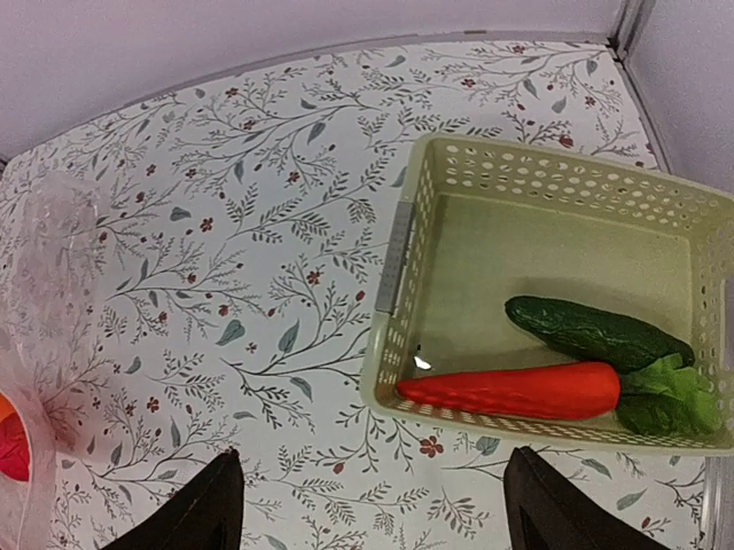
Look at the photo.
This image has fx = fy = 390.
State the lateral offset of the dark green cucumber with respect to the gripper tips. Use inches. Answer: 6.2 right
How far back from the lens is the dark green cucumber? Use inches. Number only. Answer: 10.4
